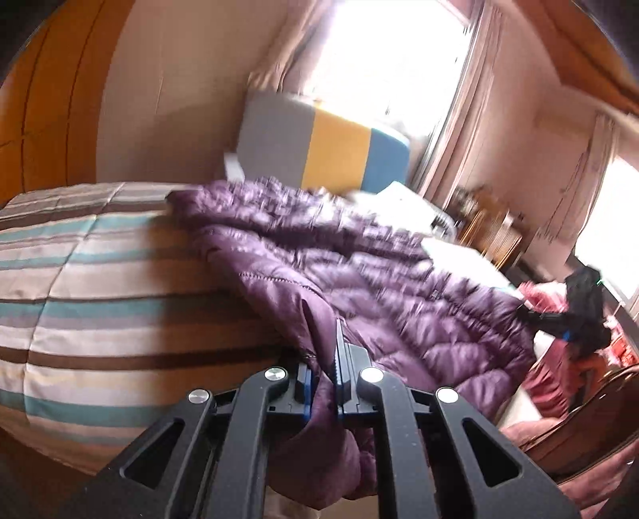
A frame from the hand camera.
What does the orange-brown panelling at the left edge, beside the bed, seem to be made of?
Padded leather or imitation leather
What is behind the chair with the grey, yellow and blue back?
A bright window with curtains is behind the chair.
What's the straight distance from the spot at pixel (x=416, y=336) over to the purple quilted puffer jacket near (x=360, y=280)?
Approx. 112 mm
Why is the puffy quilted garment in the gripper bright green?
It isn't green; it's purple.
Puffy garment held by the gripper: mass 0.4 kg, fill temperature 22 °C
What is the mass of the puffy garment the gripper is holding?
The garment's mass is given as 0.4 kg.
